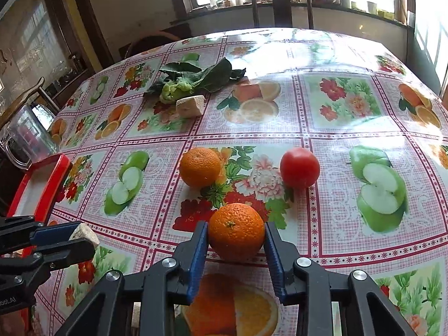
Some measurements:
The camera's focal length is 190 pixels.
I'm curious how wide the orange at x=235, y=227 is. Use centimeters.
Best guess: 3.3 centimeters.
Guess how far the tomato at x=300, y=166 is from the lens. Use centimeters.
Maybe 13.5 centimeters.
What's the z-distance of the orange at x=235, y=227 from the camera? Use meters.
The orange at x=235, y=227 sits about 0.104 meters away.
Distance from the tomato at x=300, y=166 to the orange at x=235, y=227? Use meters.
0.066 meters
